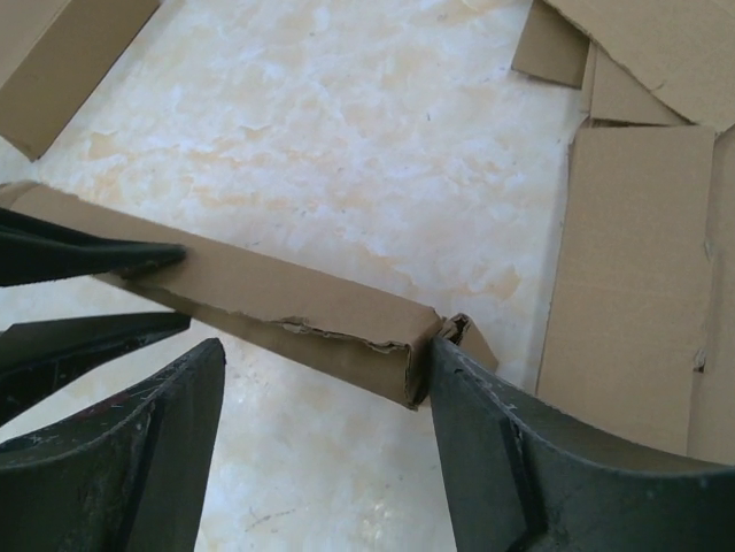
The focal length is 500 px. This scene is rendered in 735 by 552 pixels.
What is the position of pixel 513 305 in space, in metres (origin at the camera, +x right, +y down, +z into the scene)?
(0.081, 0.016, 0.280)

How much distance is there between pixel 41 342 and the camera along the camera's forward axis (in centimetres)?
14.6

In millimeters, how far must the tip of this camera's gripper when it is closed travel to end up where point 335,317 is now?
10

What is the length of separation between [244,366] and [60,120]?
0.300m

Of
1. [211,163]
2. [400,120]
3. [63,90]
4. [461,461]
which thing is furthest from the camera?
[63,90]

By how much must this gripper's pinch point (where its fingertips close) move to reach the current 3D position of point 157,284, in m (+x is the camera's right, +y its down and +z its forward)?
(-0.062, -0.018, 0.024)

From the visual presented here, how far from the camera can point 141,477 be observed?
0.268 feet

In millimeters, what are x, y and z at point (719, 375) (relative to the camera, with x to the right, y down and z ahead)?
(147, 42, 215)

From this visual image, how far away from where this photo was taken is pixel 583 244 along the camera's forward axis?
0.249 meters

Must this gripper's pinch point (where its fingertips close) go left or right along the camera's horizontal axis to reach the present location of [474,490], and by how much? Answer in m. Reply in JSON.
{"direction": "right", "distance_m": 0.034}

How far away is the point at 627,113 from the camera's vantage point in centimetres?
26.5

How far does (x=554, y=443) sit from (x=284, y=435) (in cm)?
23.8

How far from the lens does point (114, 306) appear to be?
0.353 meters

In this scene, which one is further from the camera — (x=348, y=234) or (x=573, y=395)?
(x=348, y=234)

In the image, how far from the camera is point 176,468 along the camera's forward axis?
0.324ft

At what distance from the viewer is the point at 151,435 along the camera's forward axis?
85 mm

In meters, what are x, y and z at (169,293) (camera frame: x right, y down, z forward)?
(-0.071, 0.006, 0.174)

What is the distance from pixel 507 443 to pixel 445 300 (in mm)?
209

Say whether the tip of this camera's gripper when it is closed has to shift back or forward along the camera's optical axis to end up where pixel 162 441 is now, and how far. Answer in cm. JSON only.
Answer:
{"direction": "back", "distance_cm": 5.7}

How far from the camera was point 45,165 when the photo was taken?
42.5 cm

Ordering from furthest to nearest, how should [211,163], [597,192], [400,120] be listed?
1. [211,163]
2. [400,120]
3. [597,192]

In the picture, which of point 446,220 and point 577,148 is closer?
point 577,148

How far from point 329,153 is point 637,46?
0.625 ft

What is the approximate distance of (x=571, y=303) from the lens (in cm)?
24.2

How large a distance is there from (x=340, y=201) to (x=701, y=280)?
0.202 metres

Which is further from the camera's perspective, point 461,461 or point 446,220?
point 446,220

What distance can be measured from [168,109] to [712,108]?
0.373 meters
